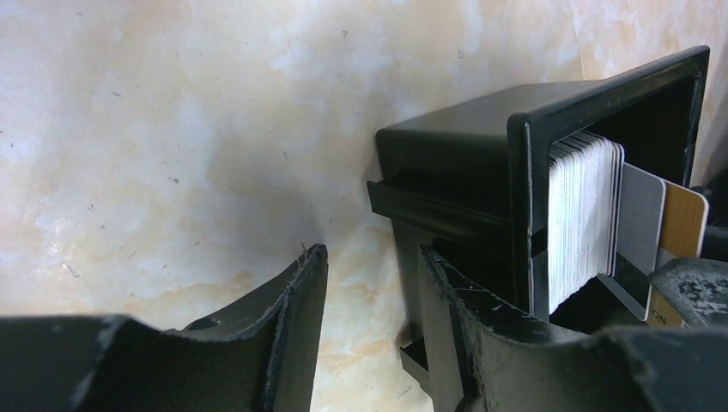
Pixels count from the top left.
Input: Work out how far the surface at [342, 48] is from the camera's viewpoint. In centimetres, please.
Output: 14.0
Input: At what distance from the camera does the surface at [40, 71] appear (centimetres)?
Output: 9.4
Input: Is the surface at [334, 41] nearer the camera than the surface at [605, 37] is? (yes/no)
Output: yes
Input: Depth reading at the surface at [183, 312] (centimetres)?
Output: 12.7
